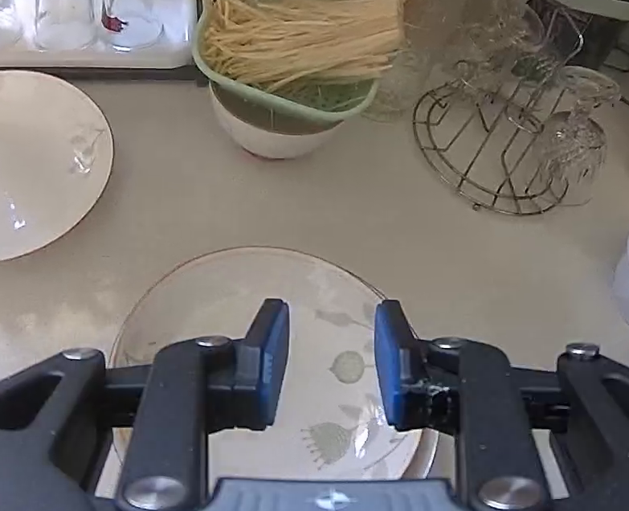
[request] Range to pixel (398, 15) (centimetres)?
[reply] about 39.1 cm
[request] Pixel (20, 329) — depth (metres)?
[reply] about 0.369 m
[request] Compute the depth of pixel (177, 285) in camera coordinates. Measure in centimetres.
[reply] about 38.4 cm
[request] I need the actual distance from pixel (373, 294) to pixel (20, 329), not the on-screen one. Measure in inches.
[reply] about 9.4 in
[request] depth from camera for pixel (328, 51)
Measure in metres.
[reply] about 0.404 m
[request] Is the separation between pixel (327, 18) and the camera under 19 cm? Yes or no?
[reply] no
